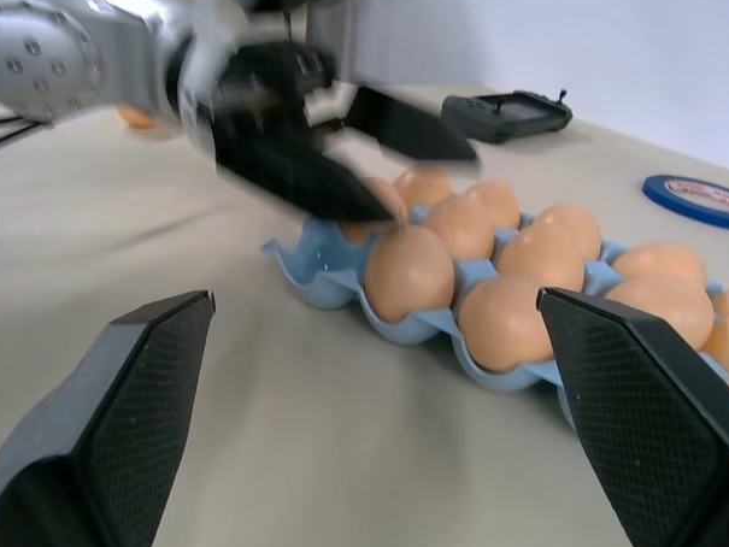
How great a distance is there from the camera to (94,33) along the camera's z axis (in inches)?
8.33

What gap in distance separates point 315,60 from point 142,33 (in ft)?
0.275

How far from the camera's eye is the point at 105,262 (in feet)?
0.830

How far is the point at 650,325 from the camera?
0.075 meters

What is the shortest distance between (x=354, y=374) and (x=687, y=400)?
0.508ft

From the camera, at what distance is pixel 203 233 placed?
293mm

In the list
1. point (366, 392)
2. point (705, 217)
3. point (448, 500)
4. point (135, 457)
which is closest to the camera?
point (135, 457)

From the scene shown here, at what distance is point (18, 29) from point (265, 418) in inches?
7.73

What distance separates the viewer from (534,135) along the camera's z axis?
2.047 ft

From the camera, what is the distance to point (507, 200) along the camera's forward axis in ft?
0.897

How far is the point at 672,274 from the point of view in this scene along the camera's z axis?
22.5 cm

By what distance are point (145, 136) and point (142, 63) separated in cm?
22.8

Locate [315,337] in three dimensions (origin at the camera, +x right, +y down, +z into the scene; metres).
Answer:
(-0.023, 0.030, 0.224)

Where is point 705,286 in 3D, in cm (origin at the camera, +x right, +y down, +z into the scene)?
(16.4, 0.6, 23.0)

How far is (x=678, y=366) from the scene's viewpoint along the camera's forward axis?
0.220 ft

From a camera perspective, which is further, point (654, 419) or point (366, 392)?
point (366, 392)

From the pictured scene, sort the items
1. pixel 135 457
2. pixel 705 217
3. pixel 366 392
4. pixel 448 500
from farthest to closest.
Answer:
pixel 705 217 > pixel 366 392 > pixel 448 500 > pixel 135 457

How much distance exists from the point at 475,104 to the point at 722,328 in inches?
17.12

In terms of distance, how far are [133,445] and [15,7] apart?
0.228 metres

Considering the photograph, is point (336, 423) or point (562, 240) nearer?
point (336, 423)

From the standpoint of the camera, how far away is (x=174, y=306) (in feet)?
0.277

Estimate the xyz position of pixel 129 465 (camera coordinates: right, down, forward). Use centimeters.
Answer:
(-3.2, 2.6, 6.3)

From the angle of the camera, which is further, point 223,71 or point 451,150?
point 451,150
